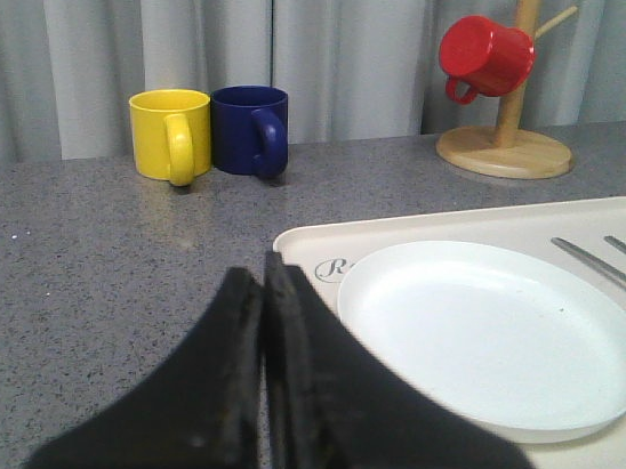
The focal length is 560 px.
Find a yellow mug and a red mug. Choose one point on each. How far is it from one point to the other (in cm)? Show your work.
Yellow mug: pixel (170, 135), depth: about 56.7 cm
Red mug: pixel (483, 55), depth: about 55.5 cm
Offset in the image plane: about 32.0 cm
Depth offset = 56.7 - 55.5 = 1.2 cm
Straight-line distance = sqrt(offset in the image plane^2 + depth offset^2) = sqrt(32.0^2 + 1.2^2) = 32.0 cm
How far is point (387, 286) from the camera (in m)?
0.423
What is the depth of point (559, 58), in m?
0.746
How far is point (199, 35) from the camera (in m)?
0.667
